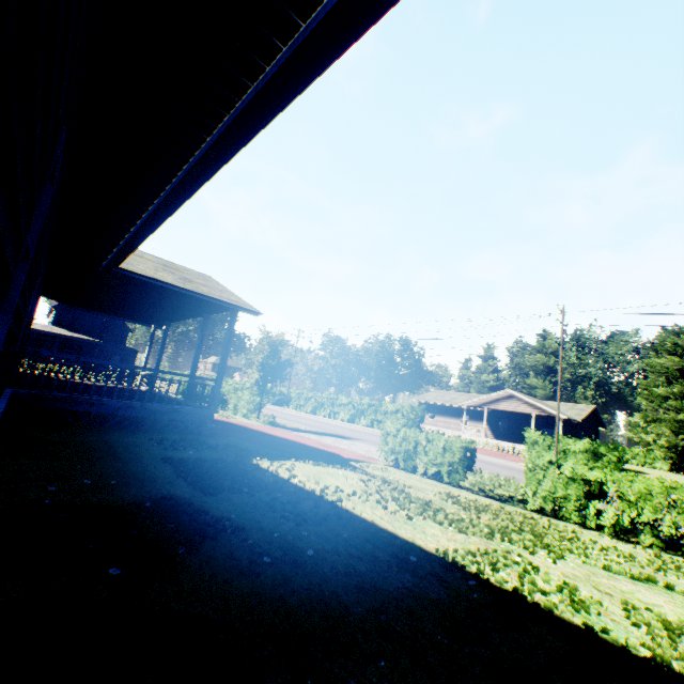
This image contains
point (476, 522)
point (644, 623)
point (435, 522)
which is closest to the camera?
point (644, 623)

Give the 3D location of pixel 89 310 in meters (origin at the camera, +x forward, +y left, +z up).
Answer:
(17.39, 12.85, 1.60)

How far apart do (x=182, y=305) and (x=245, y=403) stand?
14804 millimetres

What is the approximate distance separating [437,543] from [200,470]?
4.31 m

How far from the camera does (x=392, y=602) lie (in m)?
3.16

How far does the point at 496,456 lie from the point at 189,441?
1079 inches

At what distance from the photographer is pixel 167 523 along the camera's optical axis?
12.8 feet

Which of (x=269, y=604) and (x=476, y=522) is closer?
(x=269, y=604)

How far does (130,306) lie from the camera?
47.1ft

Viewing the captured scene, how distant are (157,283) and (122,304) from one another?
6182 mm

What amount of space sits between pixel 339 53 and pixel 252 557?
4554 mm

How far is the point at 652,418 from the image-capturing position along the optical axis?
62781 mm

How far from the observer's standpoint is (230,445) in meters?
9.48

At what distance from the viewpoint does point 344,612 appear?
9.45 ft

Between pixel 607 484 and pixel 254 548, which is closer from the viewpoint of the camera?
pixel 254 548

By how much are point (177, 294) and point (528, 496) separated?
13.3m

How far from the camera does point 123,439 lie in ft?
26.9

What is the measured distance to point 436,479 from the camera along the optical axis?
14109 mm

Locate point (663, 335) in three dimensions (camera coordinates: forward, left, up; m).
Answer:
(66.56, -62.51, 1.35)

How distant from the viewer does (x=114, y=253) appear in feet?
24.6

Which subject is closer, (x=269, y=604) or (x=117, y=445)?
(x=269, y=604)

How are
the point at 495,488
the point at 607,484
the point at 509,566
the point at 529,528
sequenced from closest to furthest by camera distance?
the point at 509,566 → the point at 529,528 → the point at 607,484 → the point at 495,488

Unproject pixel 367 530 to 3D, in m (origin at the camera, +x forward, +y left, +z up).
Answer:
(4.86, -0.36, -2.68)
